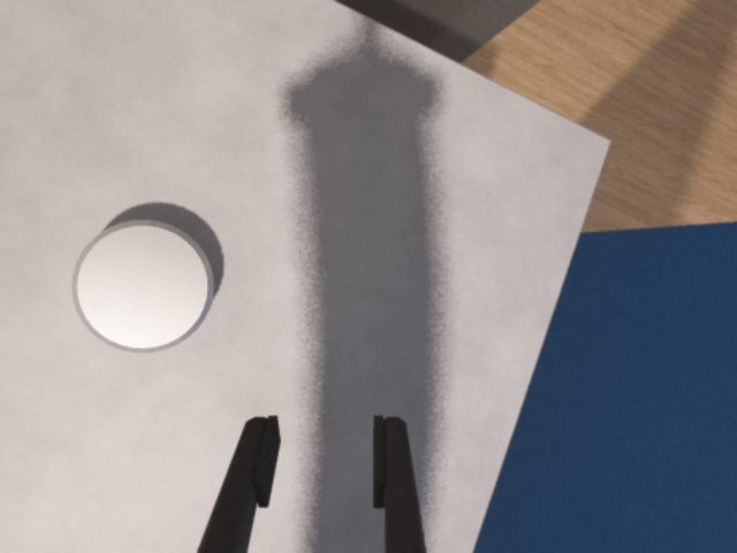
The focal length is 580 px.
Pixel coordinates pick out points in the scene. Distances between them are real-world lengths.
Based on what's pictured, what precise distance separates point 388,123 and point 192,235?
167 mm

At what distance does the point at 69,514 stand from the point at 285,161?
0.28m

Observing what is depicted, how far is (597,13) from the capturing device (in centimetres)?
134.0

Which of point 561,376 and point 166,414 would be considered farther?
point 561,376

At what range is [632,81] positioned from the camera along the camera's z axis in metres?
1.37

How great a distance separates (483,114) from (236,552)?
43.0cm

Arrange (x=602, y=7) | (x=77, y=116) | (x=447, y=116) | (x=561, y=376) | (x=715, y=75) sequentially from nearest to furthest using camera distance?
1. (x=77, y=116)
2. (x=447, y=116)
3. (x=561, y=376)
4. (x=602, y=7)
5. (x=715, y=75)

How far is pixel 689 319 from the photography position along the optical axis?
2.015ft

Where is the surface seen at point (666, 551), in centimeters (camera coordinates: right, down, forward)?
(27.8, 25.6, 54.4)

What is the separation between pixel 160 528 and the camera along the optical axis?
40.7 centimetres

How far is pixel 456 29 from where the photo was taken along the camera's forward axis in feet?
3.06

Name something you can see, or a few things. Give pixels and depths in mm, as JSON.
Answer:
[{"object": "can", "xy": [143, 286], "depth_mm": 367}]

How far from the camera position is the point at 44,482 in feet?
1.27

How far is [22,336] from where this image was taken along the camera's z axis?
381 mm

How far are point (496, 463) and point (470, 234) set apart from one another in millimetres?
188

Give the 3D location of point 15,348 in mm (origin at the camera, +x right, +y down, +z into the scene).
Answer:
(-230, 47, 380)

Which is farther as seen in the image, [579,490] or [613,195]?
[613,195]

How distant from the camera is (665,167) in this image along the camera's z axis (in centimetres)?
140.1
